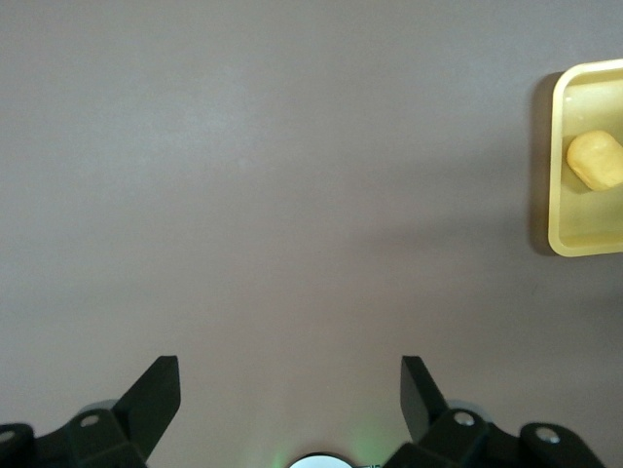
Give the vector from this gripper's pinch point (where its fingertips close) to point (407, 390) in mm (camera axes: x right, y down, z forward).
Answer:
(45, -5, -23)

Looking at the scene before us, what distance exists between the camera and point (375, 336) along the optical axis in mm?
606

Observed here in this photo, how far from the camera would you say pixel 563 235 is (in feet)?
1.830

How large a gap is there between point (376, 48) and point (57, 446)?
1.768ft

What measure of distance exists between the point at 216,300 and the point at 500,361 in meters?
0.468

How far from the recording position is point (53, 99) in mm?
543

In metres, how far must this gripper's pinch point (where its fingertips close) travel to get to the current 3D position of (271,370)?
0.494

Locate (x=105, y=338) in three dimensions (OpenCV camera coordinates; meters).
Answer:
(-0.350, 0.168, 0.628)

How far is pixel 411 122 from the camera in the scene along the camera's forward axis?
53.1 centimetres

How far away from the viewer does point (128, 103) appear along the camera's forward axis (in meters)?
0.540

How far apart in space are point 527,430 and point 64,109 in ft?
2.160

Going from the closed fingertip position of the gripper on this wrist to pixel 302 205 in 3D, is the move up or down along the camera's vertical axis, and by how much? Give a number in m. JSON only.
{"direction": "up", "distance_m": 0.111}

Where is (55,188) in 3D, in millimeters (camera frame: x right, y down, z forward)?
(-396, -76, 573)

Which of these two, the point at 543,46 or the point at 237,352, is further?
the point at 237,352

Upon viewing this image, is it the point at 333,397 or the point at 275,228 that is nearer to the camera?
the point at 275,228

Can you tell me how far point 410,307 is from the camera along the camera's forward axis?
1.943 feet

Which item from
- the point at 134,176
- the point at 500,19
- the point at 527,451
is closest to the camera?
the point at 527,451

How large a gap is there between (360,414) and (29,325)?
57.8cm

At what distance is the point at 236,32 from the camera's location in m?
0.513

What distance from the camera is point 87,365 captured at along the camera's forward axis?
25.23 inches

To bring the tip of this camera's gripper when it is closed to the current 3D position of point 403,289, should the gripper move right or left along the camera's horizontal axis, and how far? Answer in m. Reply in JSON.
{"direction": "right", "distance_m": 0.148}

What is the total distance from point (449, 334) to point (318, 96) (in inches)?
16.38

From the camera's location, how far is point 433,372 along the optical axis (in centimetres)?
61.5

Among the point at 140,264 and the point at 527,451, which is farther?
the point at 140,264

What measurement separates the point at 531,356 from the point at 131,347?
65.6 cm

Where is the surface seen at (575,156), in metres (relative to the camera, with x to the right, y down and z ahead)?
(0.357, -0.111, 0.510)

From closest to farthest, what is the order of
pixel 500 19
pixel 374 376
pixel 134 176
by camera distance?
pixel 500 19, pixel 134 176, pixel 374 376
